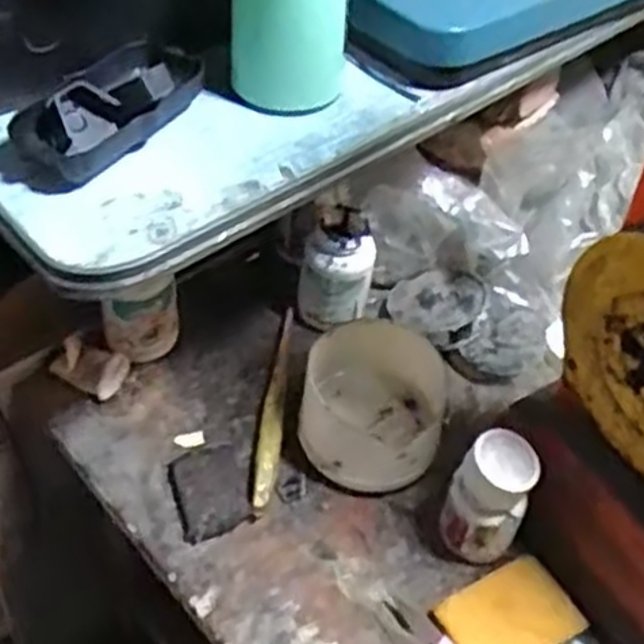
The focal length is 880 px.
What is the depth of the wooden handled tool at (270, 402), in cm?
57.2
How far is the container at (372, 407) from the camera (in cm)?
55.6
